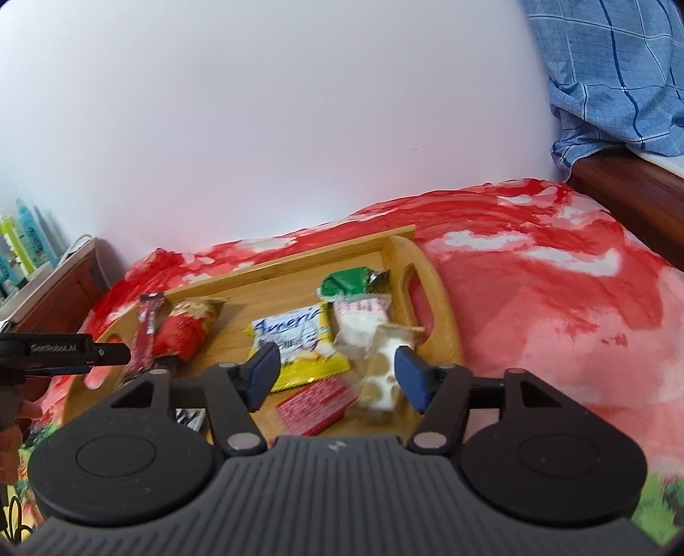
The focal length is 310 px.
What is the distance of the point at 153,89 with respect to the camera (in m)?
0.428

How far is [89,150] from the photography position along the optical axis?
482 mm

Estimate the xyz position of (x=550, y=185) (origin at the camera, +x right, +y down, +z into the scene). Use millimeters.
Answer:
(337, -137, 414)

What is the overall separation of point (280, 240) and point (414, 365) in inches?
17.05

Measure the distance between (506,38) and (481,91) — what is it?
112 millimetres

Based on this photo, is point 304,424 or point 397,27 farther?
point 397,27

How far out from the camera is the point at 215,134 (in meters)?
0.477

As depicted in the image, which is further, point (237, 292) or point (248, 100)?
point (248, 100)

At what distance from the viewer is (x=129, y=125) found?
0.462 m

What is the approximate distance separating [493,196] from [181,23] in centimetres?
58.1

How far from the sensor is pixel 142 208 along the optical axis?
554mm

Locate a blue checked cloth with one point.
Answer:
(611,72)

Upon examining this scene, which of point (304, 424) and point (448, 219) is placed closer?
point (304, 424)

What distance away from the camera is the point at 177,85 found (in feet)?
1.402

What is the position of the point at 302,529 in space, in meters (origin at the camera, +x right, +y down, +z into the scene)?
(-0.005, 0.038, 0.035)

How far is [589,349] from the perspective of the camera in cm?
16.6

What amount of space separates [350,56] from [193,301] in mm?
406

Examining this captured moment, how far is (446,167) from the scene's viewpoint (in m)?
0.488
